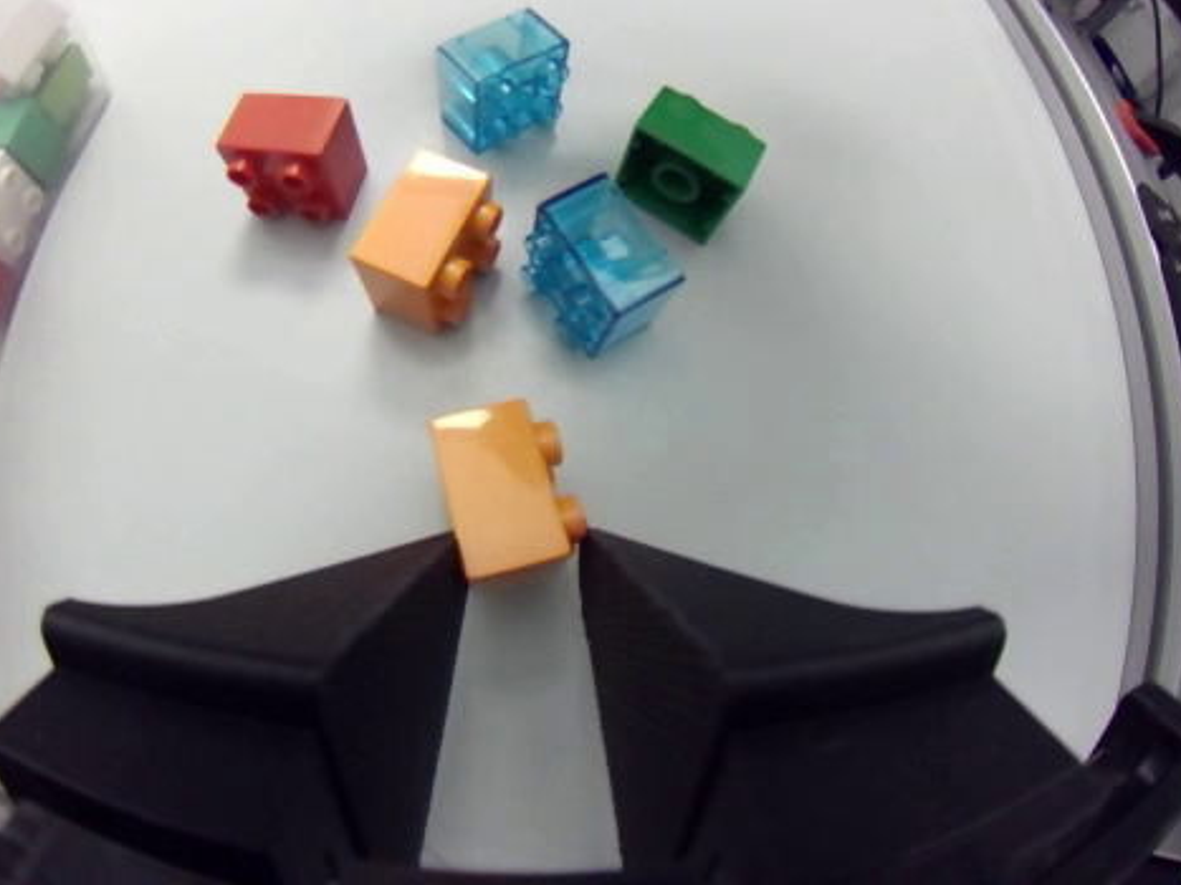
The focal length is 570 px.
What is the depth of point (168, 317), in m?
0.141
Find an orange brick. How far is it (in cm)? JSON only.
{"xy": [501, 491], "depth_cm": 9.8}
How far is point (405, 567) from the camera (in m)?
0.077
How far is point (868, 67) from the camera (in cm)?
18.5
